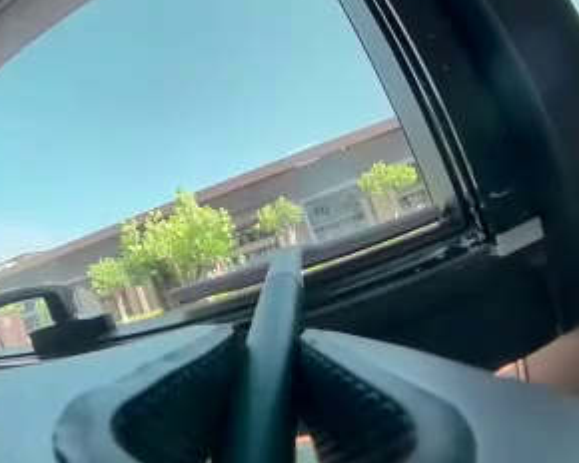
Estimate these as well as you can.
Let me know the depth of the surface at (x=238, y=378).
~4.1 in

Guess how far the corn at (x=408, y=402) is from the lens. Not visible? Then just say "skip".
skip

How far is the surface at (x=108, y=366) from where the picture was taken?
~2.8 in

